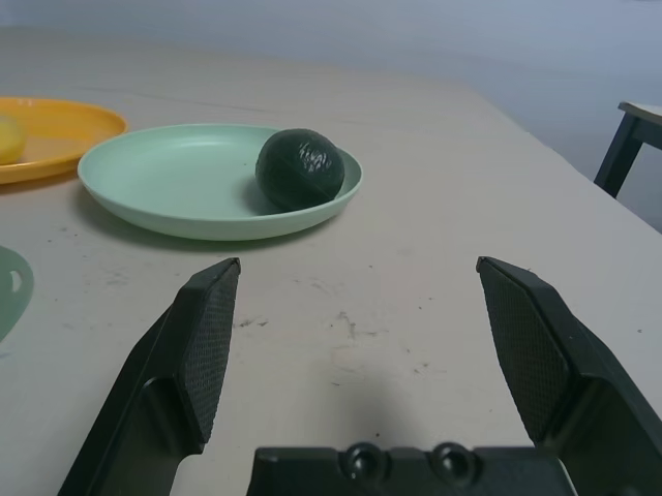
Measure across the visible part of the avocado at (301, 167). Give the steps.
Real size ≈ 5.5 cm
Edge pixels: (257, 178), (340, 158)
Size in pixels = √((340 − 257)² + (178 − 158)²) = 85 px
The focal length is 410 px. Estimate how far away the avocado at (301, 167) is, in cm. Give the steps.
Distance from the camera = focal length × real size / size in pixels = 410 × 5.5 / 85 = 26.5 cm
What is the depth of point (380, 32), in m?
0.89
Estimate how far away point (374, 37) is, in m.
0.90
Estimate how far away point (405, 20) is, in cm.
88.2
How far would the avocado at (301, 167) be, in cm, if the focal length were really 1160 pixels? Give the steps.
Distance from the camera = focal length × real size / size in pixels = 1160 × 5.5 / 85 = 75.1 cm
